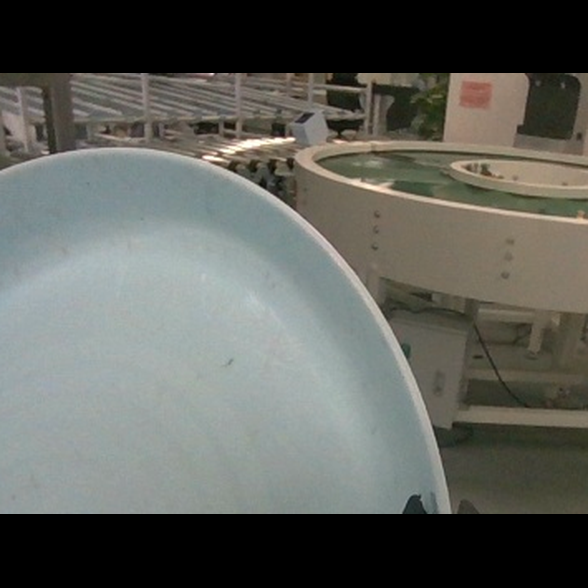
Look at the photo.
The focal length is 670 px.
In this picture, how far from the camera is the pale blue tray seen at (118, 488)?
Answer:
5.3 inches
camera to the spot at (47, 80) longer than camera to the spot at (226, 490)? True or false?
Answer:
True
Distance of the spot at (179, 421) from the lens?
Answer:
5.2 inches
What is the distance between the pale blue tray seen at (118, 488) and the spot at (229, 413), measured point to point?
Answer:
1.1 inches
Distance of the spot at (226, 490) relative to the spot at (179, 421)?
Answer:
0.7 inches
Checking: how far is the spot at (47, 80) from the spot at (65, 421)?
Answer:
49.5 inches
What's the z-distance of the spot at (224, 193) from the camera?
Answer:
5.2 inches
